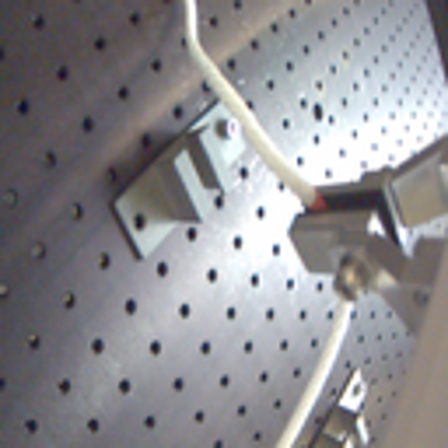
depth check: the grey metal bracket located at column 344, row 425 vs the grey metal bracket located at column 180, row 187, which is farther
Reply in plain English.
The grey metal bracket located at column 344, row 425 is the farther one.
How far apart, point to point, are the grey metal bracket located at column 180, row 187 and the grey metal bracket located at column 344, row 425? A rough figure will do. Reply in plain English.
I get 224 millimeters.
